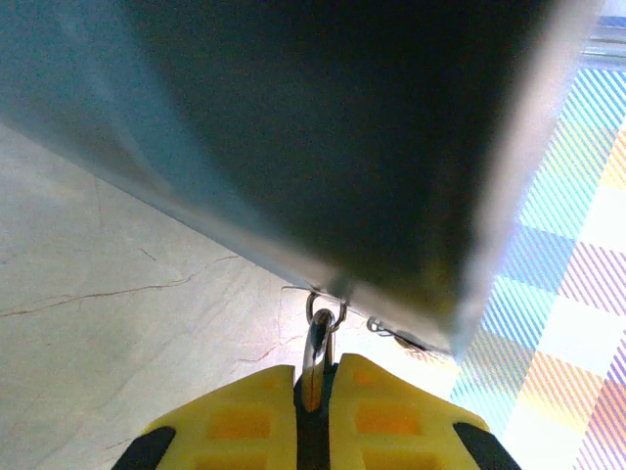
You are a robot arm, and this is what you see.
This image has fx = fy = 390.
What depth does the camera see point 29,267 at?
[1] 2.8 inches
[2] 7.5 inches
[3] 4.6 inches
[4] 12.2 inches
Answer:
[1]
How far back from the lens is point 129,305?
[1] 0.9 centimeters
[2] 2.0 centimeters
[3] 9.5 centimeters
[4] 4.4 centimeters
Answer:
[3]
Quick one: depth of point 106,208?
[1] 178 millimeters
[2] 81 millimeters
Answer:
[2]
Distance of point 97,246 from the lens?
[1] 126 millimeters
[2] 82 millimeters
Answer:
[2]
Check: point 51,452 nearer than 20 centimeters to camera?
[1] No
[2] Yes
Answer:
[2]
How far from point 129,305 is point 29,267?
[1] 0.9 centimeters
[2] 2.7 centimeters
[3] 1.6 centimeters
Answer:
[2]
